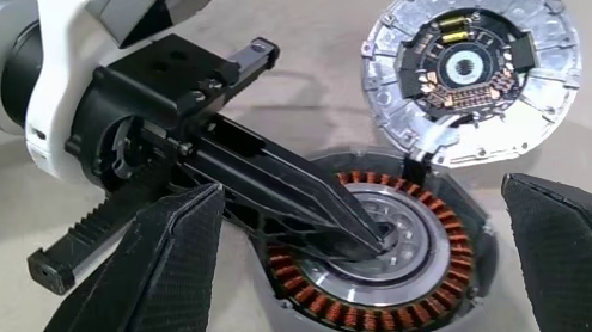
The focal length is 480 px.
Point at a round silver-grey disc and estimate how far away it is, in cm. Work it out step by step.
Position in the image: (528, 118)
Endpoints: (365, 95), (577, 41)
Size in pixels = √((577 - 365)² + (95 - 41)²) = 219 px
True size ≈ 9.1 cm
Depth = focal length · true size / size in pixels = 480 · 9.1 / 219 = 19.9 cm
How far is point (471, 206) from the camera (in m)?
0.186
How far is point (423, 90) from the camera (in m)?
0.216
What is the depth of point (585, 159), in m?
0.245
